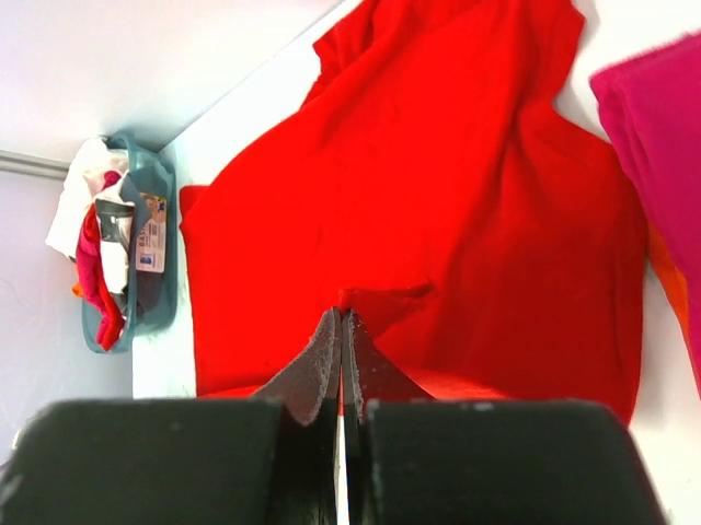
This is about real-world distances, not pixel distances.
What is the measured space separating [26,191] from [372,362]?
0.934m

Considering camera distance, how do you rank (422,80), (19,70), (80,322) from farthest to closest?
(80,322) > (19,70) > (422,80)

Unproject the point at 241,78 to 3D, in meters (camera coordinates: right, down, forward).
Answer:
(-0.150, -0.260, 0.596)

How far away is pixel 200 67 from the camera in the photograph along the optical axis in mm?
565

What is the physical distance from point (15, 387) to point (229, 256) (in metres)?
0.490

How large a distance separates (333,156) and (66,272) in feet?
2.132

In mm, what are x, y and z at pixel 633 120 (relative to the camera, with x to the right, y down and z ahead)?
(148, -74, 220)

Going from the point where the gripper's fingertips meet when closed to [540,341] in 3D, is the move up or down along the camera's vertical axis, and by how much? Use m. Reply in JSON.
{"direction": "down", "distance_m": 0.034}

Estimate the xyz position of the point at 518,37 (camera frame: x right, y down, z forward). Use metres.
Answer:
(0.123, -0.163, 0.306)

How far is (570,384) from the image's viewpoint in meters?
0.284

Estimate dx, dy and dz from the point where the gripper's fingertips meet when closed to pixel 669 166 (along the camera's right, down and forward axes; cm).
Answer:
(16.1, -6.9, 6.0)

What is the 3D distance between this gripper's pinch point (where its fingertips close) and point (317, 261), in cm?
31.9

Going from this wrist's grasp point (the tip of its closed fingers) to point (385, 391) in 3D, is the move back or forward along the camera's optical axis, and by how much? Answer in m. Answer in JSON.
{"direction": "back", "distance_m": 0.068}

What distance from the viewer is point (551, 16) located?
294 millimetres

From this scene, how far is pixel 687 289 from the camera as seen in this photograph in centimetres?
21.9

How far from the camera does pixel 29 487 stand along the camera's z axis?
3.0 cm

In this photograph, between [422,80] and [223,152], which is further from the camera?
[223,152]

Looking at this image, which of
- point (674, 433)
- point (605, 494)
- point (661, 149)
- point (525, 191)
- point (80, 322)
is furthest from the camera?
point (80, 322)

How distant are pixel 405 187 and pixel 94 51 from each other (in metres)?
0.432

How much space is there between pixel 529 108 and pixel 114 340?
0.651m

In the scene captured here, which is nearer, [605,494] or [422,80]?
[605,494]

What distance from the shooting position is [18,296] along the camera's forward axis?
0.754 m

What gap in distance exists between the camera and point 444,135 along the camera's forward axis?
35.4 cm

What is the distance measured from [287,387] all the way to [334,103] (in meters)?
0.393

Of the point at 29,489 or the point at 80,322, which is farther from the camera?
the point at 80,322

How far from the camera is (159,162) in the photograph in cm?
74.1

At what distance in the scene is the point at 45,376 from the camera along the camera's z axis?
764 millimetres
